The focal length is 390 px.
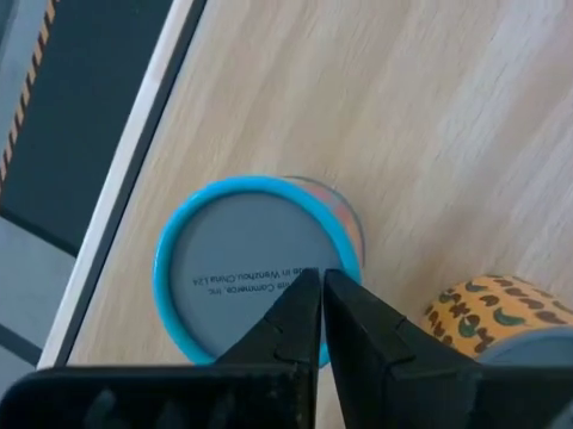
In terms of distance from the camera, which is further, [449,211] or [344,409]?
[449,211]

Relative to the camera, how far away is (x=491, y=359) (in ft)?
0.327

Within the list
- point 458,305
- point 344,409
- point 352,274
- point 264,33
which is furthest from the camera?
point 264,33

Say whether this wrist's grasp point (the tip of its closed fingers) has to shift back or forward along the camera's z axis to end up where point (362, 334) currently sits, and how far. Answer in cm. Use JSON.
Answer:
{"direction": "back", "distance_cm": 4.1}

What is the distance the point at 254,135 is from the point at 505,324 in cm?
11.4

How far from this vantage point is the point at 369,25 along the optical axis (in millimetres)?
152

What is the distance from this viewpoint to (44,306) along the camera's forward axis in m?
1.215

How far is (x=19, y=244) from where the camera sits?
3.986 feet

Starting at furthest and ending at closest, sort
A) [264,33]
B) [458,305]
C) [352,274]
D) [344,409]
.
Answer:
[264,33] > [458,305] > [352,274] > [344,409]

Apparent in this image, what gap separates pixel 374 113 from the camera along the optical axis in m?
0.154

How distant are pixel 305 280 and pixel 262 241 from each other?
2.1cm

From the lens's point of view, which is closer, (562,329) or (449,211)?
(562,329)

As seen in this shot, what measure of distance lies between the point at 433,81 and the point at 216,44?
9.0cm

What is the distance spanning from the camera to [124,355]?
187mm

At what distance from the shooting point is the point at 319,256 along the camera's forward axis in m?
0.106

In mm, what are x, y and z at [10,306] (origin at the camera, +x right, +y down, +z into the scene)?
(-900, 301, 1242)

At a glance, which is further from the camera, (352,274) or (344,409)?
(352,274)

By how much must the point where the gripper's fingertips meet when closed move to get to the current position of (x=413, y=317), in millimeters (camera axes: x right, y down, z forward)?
(42, 23, 50)

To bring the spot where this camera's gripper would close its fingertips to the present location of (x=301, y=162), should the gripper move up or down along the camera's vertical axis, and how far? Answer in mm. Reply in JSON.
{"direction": "up", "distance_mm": 42}

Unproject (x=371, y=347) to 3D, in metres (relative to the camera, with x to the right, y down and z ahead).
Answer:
(0.014, 0.022, 0.064)

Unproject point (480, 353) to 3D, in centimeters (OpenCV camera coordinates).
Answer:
(5.1, 3.7, 10.1)

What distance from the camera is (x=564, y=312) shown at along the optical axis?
0.351 ft

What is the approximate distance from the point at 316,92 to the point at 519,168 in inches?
3.30

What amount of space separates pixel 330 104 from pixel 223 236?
0.253 ft

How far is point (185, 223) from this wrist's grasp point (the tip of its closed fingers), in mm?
44

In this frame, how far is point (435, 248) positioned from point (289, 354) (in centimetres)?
11.2

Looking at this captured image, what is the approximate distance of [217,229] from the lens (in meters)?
0.113
